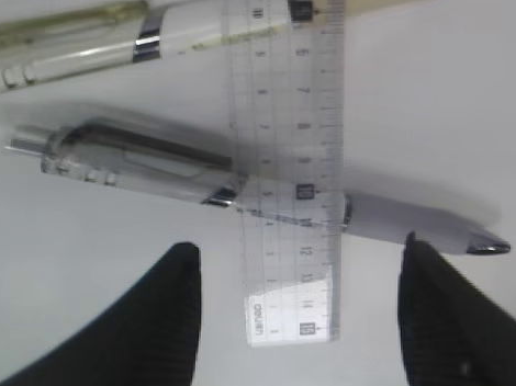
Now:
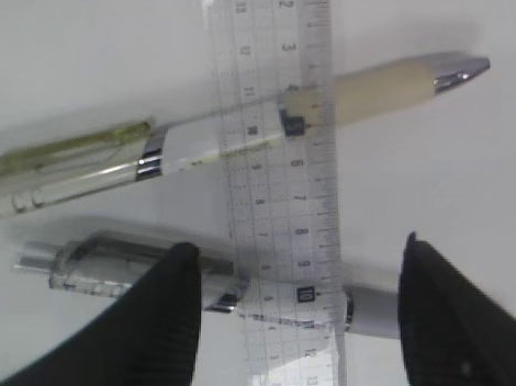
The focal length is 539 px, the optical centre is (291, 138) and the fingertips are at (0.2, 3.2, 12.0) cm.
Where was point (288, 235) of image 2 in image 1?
[290, 129]
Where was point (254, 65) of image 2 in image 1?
out of view
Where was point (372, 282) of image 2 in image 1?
[373, 184]
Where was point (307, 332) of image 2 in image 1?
[304, 230]
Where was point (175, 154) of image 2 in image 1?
[174, 35]
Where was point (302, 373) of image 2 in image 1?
[297, 270]
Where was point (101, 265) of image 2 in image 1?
[96, 152]
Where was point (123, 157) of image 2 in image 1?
[119, 36]
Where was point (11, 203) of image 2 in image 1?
[1, 78]
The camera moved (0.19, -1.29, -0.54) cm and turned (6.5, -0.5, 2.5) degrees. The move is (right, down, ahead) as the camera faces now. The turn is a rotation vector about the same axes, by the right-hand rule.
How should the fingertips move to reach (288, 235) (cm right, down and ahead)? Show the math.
In image 1: (290, 129)
Lens distortion: small
Corrected for the turn = (290, 129) rotated by (-6.5, 0.5, -2.5) degrees = (296, 190)
Parallax in y = 190 − 235 = -45 px
Pixels from centre = 190 − 138 = 52 px
Depth = (focal length × move down − pixels from centre × move ahead) ÷ parallax = (539 × (-1.29) − 52 × (-0.54)) ÷ (-45) = (-695.31 − (-28.08)) ÷ (-45) = -667.23 ÷ (-45) = 14.8 cm
Right of the camera = (x − centre x) × depth ÷ focal length = (288 − 291) × 14.8 ÷ 539 = -0.1 cm
Down from the camera = (y − centre y) × depth ÷ focal length = (235 − 138) × 14.8 ÷ 539 = 2.7 cm
Offset = (right, down, depth) − fingertips = (-0.1, 2.7, 14.8) − (0.2, 3.2, 12.0) = (-0.3, -0.5, 2.8) cm
Would closing now pinch that exact spot? no
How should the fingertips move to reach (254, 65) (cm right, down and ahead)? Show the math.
In image 1: out of view, so can't triangulate
Depth by eye ≈ 13.6 cm
Right of the camera = (x − centre x) × depth ÷ focal length = (254 − 291) × 13.6 ÷ 539 = -0.9 cm
Down from the camera = (y − centre y) × depth ÷ focal length = (65 − 138) × 13.6 ÷ 539 = -1.8 cm
Offset = (right, down, depth) − fingertips = (-0.9, -1.8, 13.6) − (0.2, 3.2, 12.0) = (-1.1, -5.0, 1.6) cm
Would closing now pinch that exact spot? no
